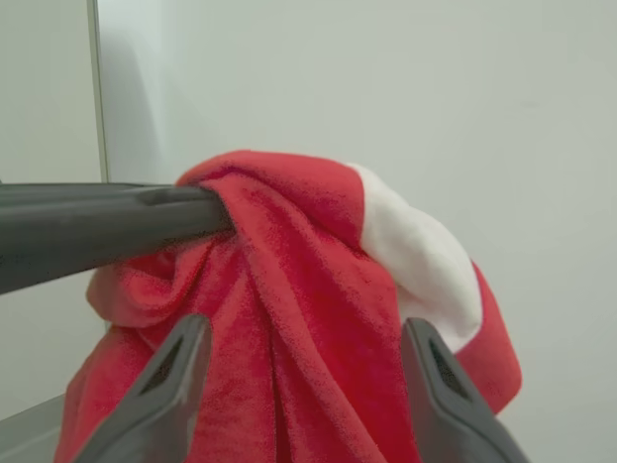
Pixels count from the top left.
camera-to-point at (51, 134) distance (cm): 72.8
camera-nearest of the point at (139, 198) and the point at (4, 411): point at (139, 198)
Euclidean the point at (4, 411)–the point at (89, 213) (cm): 81.6
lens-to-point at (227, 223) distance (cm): 12.5
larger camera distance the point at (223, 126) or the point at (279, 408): point at (223, 126)
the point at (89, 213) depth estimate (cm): 11.1
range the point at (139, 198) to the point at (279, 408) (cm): 6.3
